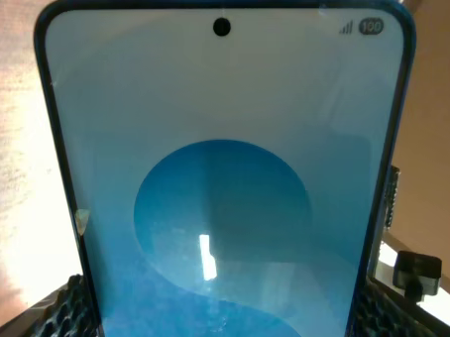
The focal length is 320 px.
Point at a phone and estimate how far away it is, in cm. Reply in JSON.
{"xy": [224, 102], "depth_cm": 7.1}
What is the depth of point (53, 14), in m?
0.065
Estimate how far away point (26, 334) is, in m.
0.062
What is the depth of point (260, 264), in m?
0.086
